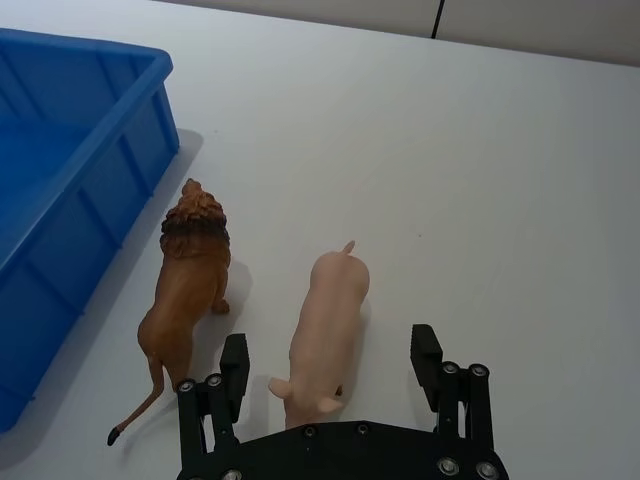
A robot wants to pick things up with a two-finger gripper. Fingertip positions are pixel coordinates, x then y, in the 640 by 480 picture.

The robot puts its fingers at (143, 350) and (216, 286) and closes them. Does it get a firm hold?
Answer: No

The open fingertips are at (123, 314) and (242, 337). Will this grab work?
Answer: Yes

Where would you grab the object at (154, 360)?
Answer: [[140, 303], [228, 322]]

